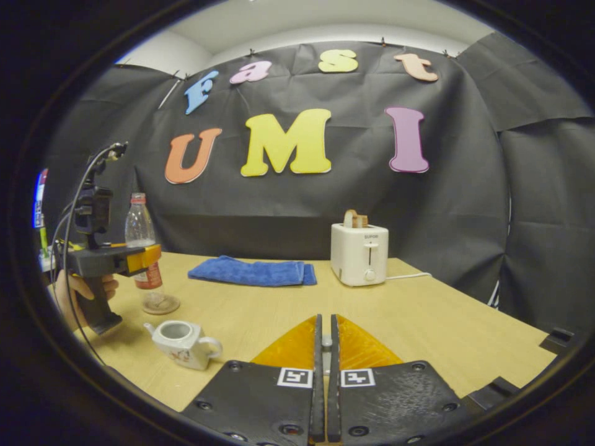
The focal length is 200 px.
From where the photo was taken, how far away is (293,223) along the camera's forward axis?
0.723 metres

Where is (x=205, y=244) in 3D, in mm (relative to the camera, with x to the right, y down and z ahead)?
(-393, 101, 776)

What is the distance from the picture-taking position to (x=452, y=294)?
13.31 inches

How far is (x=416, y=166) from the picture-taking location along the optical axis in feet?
1.926

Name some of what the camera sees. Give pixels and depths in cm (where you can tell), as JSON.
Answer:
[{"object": "folded blue towel", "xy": [253, 272], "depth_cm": 54.2}, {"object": "bottle", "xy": [141, 238]}, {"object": "white teapot", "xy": [182, 341], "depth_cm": 14.8}, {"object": "white toaster", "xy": [359, 254], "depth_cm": 46.4}, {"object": "coaster", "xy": [162, 303]}, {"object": "wooden table", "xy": [427, 322], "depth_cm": 25.6}]

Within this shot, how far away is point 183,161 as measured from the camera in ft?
2.646

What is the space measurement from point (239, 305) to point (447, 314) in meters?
0.422

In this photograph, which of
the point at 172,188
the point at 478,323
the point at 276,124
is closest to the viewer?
the point at 478,323

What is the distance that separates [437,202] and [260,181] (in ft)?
2.216

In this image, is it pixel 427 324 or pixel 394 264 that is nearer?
pixel 427 324

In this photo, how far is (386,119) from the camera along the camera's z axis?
61.9 centimetres

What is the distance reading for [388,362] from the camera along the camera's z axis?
6.9 centimetres

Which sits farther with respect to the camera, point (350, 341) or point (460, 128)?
point (460, 128)

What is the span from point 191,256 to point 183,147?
0.587 meters

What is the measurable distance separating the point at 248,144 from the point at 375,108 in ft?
1.796

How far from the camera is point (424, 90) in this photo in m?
0.535

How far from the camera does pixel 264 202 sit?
2.429 feet

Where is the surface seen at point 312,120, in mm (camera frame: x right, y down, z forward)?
(44, -466, 700)
